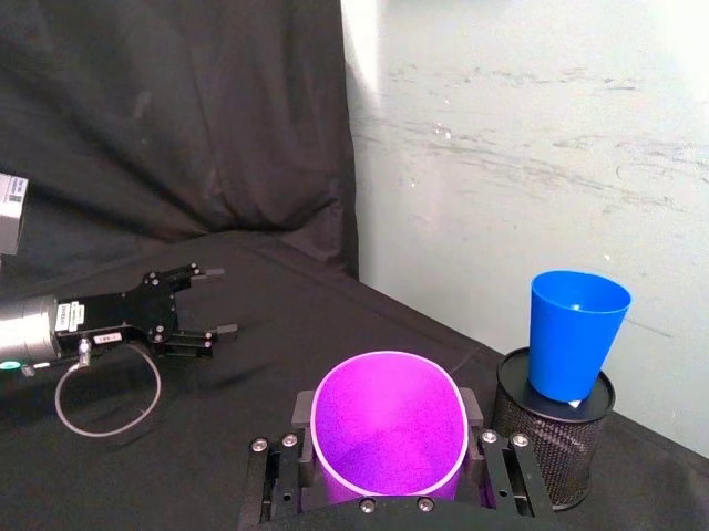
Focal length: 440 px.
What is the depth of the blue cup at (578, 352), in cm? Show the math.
Physical size ≈ 9.4 cm
Opposite edges: (576, 400), (582, 272)
Apparent size = √((582 - 576)² + (400 - 272)²) = 128 px
Depth = focal length · physical size / apparent size = 440 · 9.4 / 128 = 32.3 cm
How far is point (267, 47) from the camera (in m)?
0.716
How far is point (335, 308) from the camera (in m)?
0.619
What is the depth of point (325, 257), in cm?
90.9
